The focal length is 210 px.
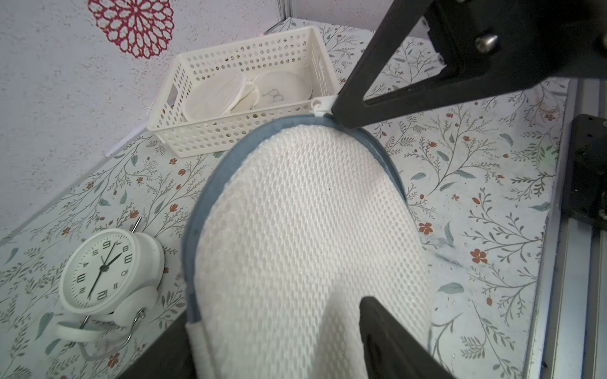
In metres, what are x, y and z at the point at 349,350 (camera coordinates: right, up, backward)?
(0.027, -0.067, -0.093)

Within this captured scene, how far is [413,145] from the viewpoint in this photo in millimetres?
373

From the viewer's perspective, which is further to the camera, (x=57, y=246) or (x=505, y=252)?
(x=57, y=246)

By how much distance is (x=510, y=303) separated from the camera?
243 mm

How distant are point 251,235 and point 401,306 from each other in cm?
10.3

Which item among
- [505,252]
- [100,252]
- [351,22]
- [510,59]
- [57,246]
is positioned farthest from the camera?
[351,22]

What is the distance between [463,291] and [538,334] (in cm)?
6.9

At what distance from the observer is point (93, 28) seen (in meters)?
0.41

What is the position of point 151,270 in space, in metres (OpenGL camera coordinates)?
(-0.190, -0.108, -0.296)

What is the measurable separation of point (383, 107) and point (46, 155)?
622mm

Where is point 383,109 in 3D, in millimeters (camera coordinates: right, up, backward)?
(53, 41, -118)

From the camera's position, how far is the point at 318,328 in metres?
0.09

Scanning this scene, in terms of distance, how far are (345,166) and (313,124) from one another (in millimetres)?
32

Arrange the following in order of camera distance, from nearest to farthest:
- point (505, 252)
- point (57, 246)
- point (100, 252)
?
1. point (505, 252)
2. point (100, 252)
3. point (57, 246)

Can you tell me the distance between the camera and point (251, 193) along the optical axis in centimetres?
9.3

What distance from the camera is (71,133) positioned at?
444mm

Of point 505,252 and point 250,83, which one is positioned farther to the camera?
point 250,83

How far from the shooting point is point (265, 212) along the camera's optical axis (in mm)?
95

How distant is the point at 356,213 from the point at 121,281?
30.4 centimetres

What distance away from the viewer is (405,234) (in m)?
0.15

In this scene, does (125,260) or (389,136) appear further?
(389,136)

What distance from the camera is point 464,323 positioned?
0.24 m

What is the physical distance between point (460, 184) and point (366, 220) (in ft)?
0.94
